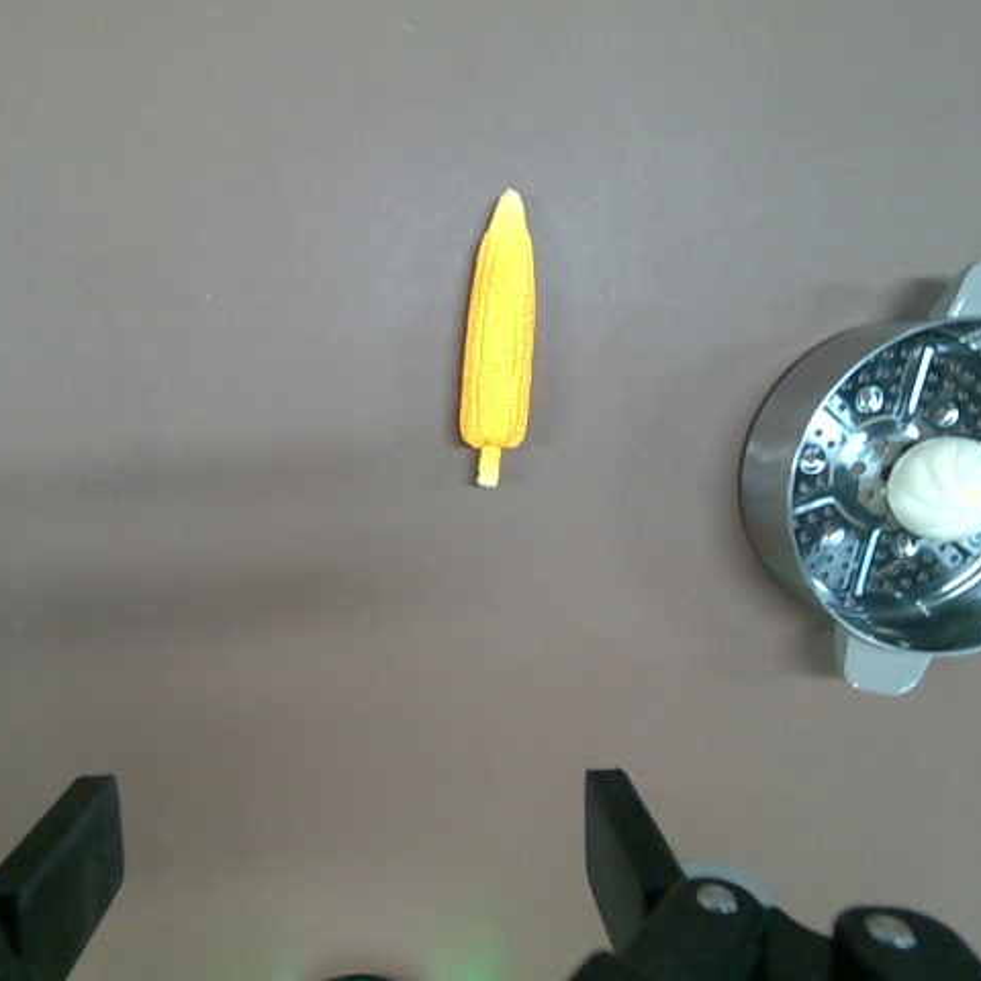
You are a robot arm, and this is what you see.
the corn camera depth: 55.5 cm
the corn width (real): 4.8 cm
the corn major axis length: 21.1 cm
